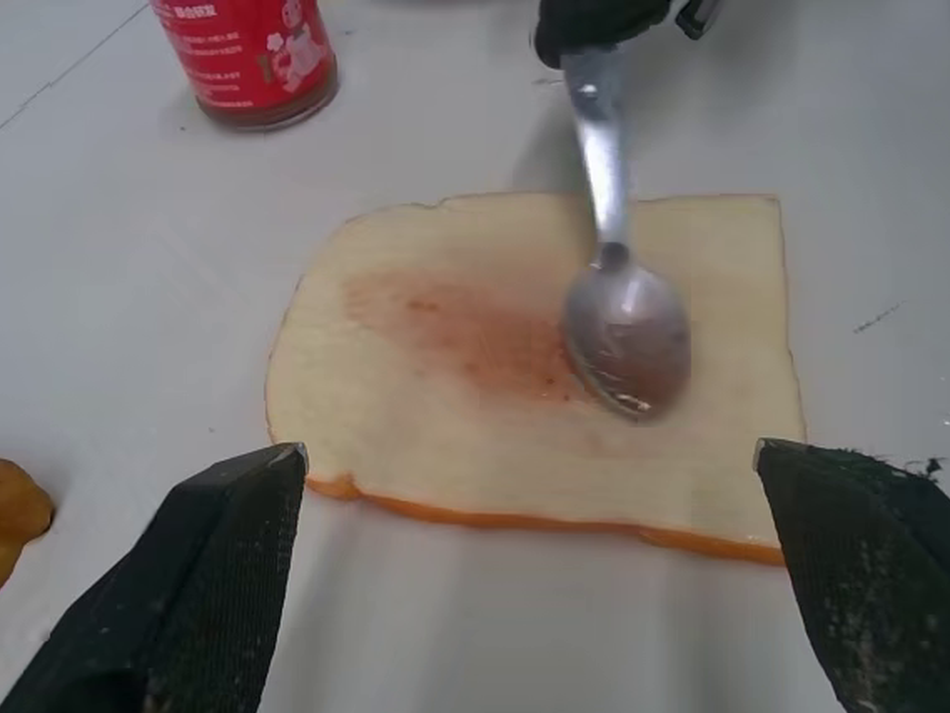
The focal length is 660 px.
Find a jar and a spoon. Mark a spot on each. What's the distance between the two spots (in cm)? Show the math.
Jar: at (256, 57), depth ~ 23.3 cm
Spoon: at (623, 316), depth ~ 16.0 cm
Gap in the image plane ~ 15.4 cm
Depth gap = 23.3 - 16.0 = 7.3 cm
Total distance = sqrt(gap in the image plane**2 + depth gap**2) = sqrt(15.4**2 + 7.3**2) = 17.0 cm
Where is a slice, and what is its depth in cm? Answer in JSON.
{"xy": [428, 388], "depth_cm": 17.1}
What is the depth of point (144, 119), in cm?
27.6
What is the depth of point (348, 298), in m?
0.190
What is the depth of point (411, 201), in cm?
22.7
